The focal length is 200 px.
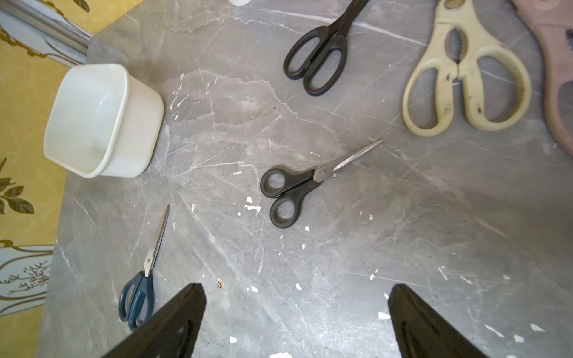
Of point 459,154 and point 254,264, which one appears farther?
point 254,264

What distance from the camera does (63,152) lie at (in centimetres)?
35.8

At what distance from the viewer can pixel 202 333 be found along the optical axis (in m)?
0.247

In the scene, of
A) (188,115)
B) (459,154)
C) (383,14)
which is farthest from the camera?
(188,115)

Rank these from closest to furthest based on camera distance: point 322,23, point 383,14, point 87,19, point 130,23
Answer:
point 383,14 → point 322,23 → point 130,23 → point 87,19

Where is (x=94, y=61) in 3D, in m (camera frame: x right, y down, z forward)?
(-0.491, -0.276, 0.500)

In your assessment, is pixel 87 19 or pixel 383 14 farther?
pixel 87 19

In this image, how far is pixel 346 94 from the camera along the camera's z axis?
22.1 cm

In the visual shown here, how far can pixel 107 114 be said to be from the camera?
0.423m

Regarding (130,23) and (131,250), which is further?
(130,23)

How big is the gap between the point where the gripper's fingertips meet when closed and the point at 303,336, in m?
0.140

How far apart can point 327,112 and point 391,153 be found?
0.079 m

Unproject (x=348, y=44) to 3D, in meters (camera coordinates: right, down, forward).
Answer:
(0.065, -0.142, 0.226)

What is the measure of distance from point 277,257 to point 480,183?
19.4 centimetres

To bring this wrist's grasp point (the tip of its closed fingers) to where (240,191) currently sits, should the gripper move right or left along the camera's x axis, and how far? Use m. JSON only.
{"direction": "left", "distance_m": 0.063}

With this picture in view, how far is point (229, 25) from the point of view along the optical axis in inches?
12.50

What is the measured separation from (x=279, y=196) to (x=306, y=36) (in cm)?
18.3

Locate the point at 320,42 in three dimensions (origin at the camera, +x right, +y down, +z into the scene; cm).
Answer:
(3.4, -14.8, 23.2)

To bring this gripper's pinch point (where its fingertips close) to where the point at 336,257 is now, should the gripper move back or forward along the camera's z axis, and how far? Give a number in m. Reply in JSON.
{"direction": "forward", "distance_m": 0.102}

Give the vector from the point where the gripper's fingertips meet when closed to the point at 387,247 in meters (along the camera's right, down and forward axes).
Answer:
(0.087, 0.006, 0.087)

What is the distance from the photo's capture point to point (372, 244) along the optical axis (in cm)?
18.7

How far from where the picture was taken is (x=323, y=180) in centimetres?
21.5

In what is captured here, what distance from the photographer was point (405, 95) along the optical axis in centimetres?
19.0

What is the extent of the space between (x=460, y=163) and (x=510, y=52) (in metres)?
0.090

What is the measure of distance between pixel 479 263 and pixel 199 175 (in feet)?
1.034

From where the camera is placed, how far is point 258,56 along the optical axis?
0.921ft

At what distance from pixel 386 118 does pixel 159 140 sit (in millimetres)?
350
